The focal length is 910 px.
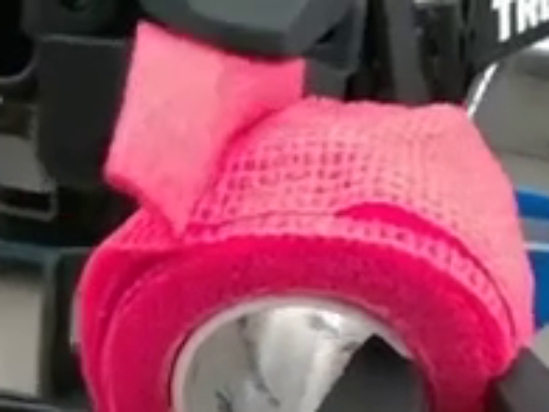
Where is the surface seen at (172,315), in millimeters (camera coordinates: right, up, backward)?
(-10, -11, -94)

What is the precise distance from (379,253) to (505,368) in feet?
0.058

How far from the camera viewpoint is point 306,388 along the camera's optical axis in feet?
0.326

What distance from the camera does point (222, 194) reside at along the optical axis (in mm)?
100

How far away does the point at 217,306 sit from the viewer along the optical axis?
0.307 feet

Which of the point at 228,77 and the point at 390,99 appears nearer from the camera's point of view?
the point at 228,77

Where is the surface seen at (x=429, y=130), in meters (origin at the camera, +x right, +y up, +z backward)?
(0.020, 0.009, -0.112)

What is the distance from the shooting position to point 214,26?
0.410 feet

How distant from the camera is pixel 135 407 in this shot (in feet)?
0.323

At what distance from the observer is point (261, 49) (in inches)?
4.93

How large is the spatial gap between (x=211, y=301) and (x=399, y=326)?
0.019 meters

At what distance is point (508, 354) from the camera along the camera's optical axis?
91 mm

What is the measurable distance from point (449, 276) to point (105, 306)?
0.122 ft

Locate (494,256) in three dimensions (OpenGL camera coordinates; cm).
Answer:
(2.4, -0.5, -9.5)

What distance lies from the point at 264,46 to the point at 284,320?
44mm

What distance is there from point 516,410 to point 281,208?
3.1 cm

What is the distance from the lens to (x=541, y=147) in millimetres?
4986

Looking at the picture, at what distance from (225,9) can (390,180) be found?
0.146ft

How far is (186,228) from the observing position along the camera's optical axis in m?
0.097
